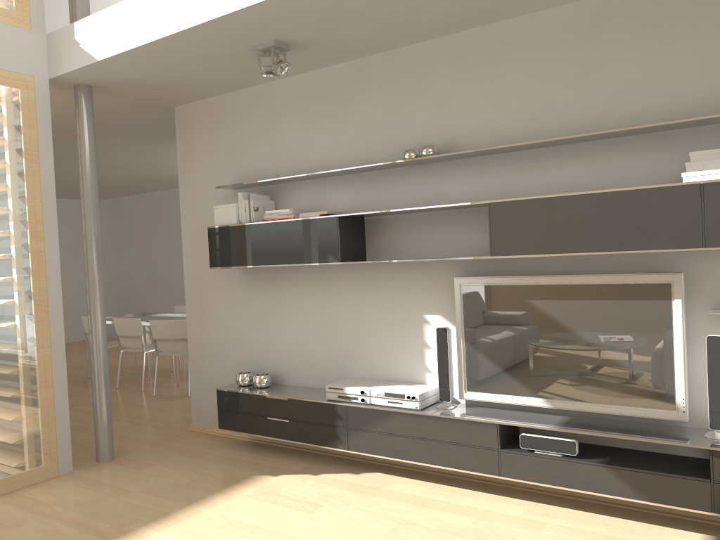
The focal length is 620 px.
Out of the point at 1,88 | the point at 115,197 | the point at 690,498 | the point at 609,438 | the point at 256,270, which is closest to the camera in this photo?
the point at 690,498

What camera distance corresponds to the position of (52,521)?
3.48 meters

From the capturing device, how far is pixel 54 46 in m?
4.19

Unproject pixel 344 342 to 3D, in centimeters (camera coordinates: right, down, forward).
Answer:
(-10, 50, 431)

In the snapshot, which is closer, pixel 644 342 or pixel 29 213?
pixel 644 342

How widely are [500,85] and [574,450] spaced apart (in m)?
2.04

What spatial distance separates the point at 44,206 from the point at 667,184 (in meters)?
3.79

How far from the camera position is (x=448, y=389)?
12.2 feet

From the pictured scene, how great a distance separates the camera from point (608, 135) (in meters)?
3.17

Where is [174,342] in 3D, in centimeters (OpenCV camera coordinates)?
(-196, 76, 657)

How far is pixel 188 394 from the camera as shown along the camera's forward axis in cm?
665

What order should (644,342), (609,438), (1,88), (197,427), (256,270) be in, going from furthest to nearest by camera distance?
1. (197,427)
2. (256,270)
3. (1,88)
4. (609,438)
5. (644,342)

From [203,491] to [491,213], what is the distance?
7.89 ft

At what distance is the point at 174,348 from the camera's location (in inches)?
259

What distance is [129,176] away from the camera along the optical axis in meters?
9.11

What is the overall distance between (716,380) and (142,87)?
13.4ft

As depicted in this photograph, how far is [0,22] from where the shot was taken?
4.00 meters

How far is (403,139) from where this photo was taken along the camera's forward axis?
3.97 metres

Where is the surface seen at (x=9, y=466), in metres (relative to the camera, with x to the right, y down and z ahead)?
(-2.23, 1.25, 3.98)

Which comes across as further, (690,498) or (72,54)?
(72,54)

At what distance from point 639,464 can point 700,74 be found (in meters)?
1.92

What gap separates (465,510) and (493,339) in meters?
0.94

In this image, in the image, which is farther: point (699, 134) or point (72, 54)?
point (72, 54)
